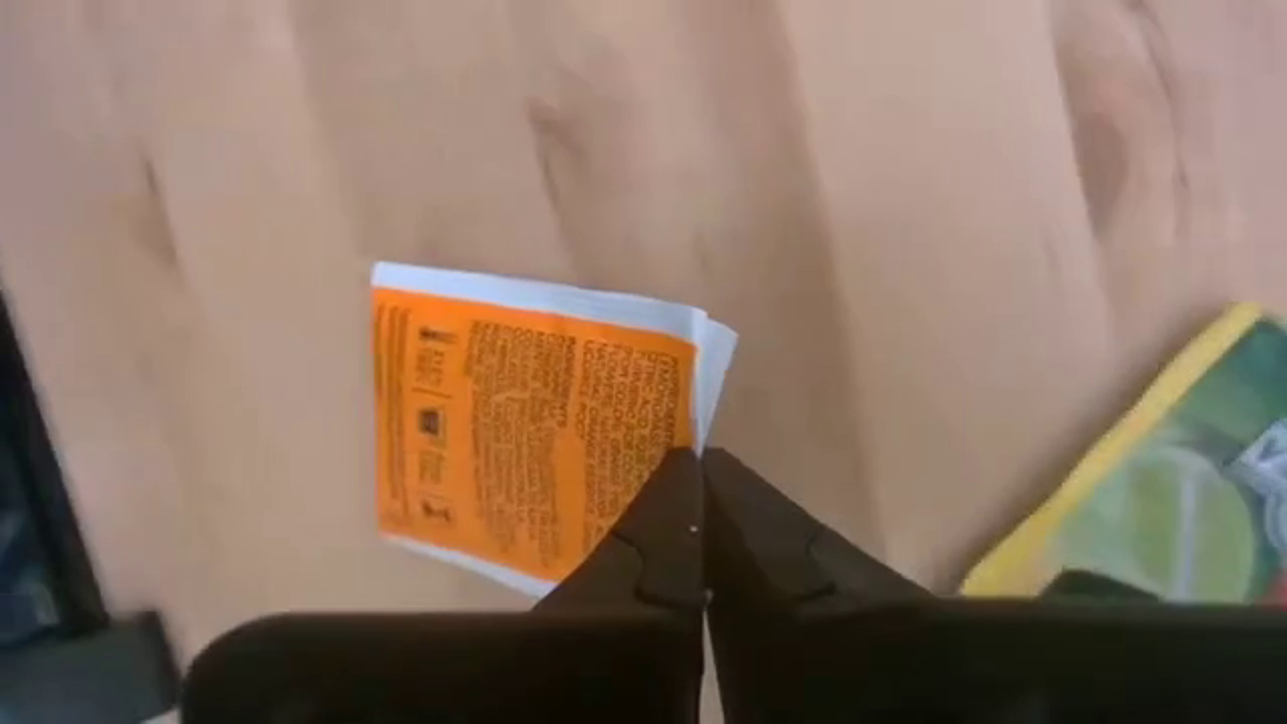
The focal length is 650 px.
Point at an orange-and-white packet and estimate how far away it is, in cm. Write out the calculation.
Position in the image: (547, 381)
Endpoints: (515, 585), (557, 285)
Apparent size = sqrt((557 - 515)**2 + (585 - 285)**2) = 303 px
Real size ~ 6.4 cm
Depth = focal length * real size / apparent size = 650 * 6.4 / 303 = 13.7 cm
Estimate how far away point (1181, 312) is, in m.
0.107
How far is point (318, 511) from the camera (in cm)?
15.1
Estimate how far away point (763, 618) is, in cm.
6.8
